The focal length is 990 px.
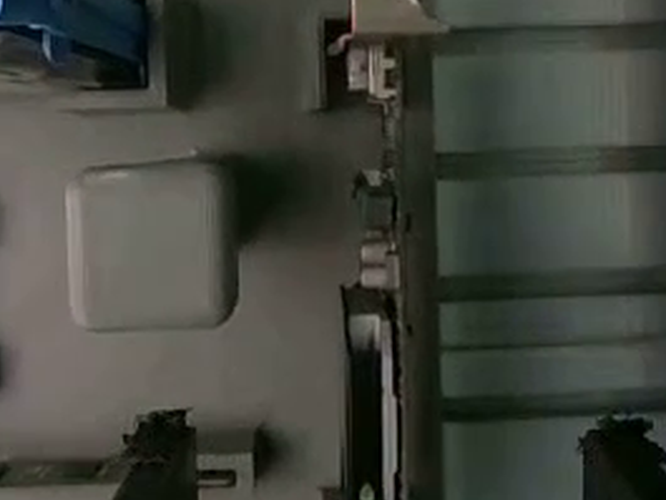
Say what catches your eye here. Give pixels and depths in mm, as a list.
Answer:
- gpu [375, 461]: 246 mm

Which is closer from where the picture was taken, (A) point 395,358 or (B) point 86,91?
(A) point 395,358

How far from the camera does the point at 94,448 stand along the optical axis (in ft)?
1.053

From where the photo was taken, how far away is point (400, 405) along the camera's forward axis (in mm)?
244

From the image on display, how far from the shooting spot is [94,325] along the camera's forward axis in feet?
0.578

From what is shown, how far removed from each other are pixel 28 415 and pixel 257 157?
0.110 m

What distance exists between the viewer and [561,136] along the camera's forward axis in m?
0.316

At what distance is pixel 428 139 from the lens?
31.4 centimetres

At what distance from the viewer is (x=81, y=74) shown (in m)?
0.240

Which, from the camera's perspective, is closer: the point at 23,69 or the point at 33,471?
the point at 23,69

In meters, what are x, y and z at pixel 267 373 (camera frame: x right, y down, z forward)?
(-0.021, 0.039, 0.320)

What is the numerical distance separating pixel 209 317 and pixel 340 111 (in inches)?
5.76

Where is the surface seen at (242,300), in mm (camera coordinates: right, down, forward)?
(-29, 15, 317)

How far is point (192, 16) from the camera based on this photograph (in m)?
0.302

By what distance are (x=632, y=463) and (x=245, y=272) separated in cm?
19.5

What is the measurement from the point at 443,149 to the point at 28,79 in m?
0.143

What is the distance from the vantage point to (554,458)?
1.082ft

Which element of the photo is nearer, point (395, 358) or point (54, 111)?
point (395, 358)
